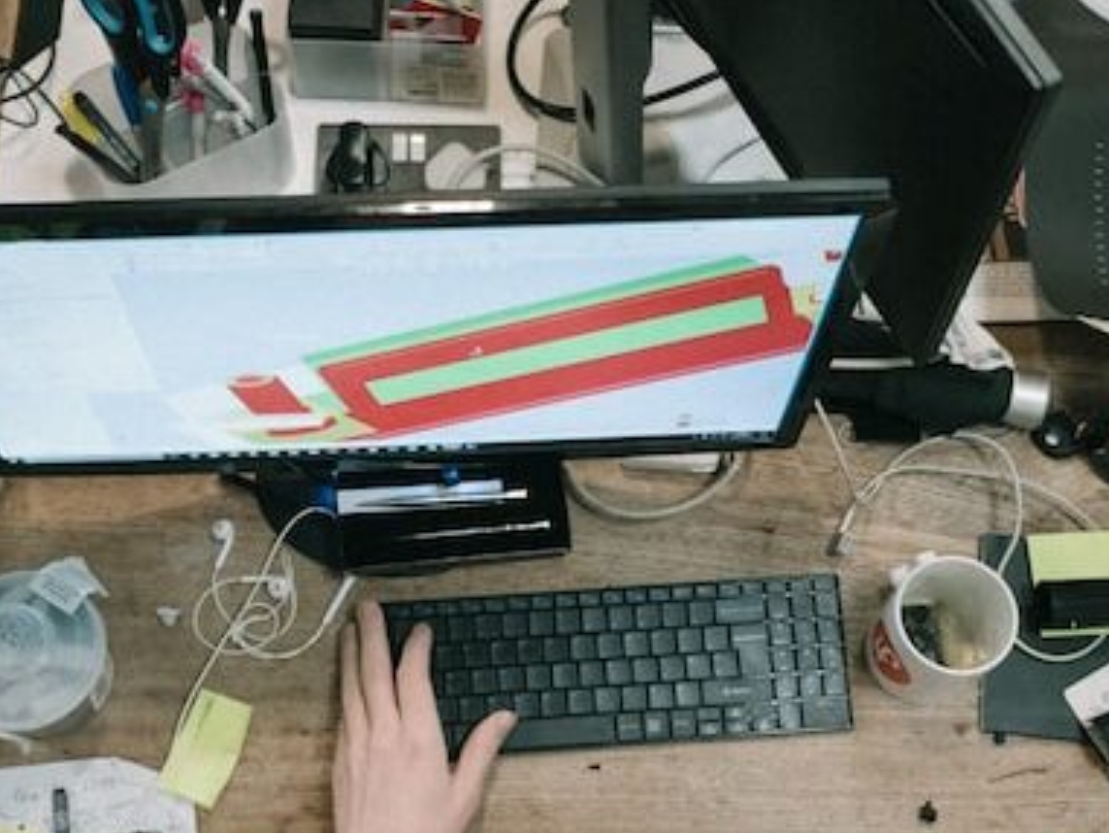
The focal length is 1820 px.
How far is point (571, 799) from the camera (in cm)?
123.8
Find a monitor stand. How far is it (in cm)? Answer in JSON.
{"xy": [417, 511], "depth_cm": 128.9}
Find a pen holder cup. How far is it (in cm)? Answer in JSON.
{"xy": [179, 152], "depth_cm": 134.1}
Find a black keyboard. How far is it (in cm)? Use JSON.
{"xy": [641, 662], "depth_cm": 126.5}
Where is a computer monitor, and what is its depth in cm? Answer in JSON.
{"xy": [359, 321], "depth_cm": 106.7}
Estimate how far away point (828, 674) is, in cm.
126.4
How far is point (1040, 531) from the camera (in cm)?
132.4
